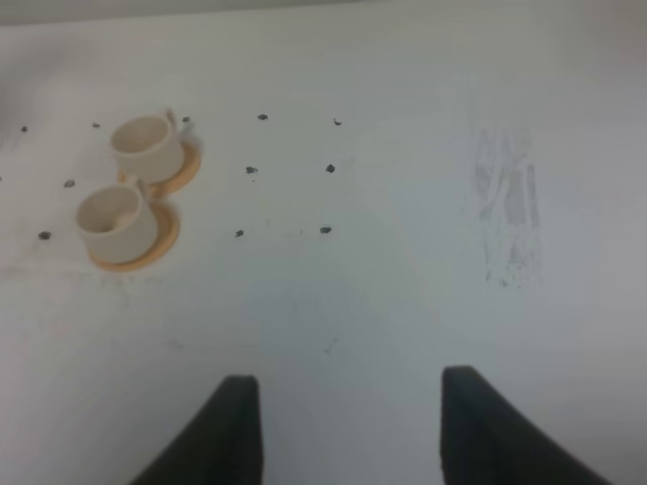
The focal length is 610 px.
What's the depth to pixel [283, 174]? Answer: That's 53.0 cm.
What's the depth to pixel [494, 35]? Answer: That's 61.4 cm.
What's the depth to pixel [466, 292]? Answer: That's 42.4 cm.
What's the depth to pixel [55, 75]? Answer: That's 69.0 cm.
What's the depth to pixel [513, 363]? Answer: That's 38.5 cm.
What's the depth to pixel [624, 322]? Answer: That's 39.2 cm.
